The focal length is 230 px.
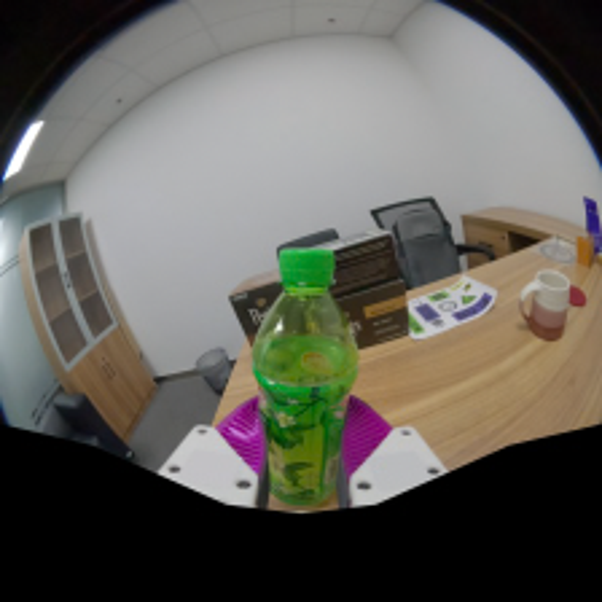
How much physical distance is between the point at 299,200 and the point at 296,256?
1488mm

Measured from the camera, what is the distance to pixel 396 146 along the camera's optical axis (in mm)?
1268

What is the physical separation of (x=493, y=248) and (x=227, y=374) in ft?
6.279

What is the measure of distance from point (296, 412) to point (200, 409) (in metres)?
1.839

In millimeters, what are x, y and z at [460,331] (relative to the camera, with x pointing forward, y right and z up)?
(306, 250, -51)

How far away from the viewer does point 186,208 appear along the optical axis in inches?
57.04

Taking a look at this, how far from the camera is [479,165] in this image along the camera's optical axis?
3.772 feet

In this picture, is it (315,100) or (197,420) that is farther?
(197,420)

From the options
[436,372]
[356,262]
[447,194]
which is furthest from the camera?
[447,194]

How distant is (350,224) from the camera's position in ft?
4.880

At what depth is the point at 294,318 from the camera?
0.304ft

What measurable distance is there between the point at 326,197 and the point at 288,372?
1519 mm

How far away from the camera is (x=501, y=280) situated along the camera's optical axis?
0.370 metres

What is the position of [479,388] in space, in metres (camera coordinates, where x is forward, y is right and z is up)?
(0.201, 0.209, -0.105)

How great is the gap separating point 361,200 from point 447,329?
131.8 cm

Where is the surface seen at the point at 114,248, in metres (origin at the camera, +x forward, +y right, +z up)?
(1.532, -1.672, 0.454)

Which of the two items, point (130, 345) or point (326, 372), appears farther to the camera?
point (130, 345)

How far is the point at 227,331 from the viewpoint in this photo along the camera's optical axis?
1.790 meters

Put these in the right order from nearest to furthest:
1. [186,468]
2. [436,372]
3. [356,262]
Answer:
[186,468], [436,372], [356,262]

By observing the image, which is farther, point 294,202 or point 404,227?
point 294,202

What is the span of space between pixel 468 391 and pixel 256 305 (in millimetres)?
320

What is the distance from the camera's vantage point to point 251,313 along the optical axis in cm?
36.1

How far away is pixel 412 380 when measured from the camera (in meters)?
0.267
